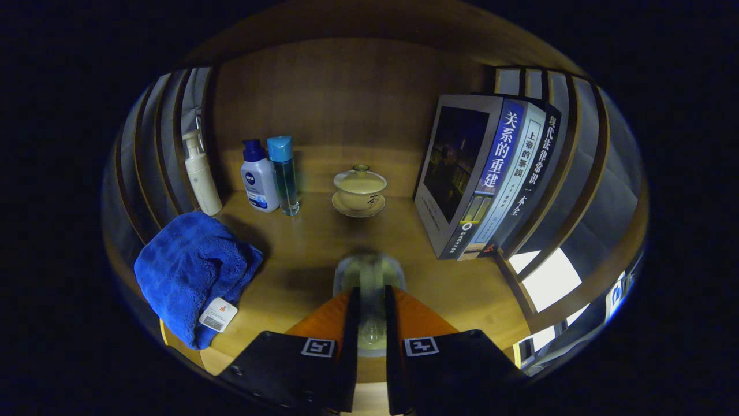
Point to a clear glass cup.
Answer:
[369, 274]

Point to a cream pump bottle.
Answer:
(201, 176)

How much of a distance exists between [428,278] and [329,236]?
0.510 feet

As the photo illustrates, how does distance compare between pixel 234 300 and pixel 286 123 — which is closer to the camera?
pixel 234 300

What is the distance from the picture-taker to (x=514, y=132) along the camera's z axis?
0.13m

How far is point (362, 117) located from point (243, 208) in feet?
0.96

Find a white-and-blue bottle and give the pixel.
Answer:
(258, 178)

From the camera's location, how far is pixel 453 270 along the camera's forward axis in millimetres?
237

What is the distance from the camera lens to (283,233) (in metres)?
0.27

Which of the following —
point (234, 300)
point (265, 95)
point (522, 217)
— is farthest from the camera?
point (265, 95)

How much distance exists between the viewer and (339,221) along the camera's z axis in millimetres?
307

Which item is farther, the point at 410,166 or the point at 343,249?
the point at 410,166

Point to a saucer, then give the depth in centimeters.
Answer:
(359, 214), 30.7 centimeters

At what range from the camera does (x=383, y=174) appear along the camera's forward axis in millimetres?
357

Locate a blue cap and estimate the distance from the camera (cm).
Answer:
(280, 149), 22.1 cm

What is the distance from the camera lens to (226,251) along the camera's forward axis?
0.449ft

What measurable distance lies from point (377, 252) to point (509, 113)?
0.819ft

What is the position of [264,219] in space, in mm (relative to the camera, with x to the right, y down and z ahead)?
(-190, 7, 287)

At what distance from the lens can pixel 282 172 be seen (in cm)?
24.9

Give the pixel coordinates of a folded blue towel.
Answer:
(193, 271)

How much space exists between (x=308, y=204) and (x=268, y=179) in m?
0.10

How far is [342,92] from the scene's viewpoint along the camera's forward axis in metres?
0.24

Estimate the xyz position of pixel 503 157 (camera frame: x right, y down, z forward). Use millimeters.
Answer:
(126, -66, 147)
